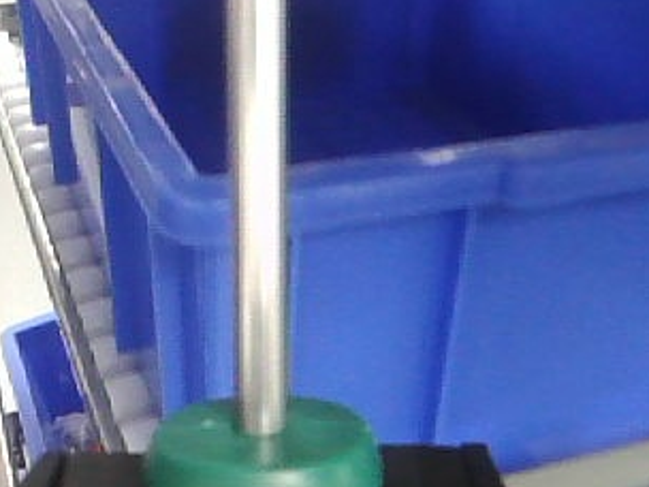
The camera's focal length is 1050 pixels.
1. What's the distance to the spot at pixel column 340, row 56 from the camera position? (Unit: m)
0.837 m.
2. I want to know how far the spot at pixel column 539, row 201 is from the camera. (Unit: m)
0.364 m.
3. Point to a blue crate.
column 500, row 110
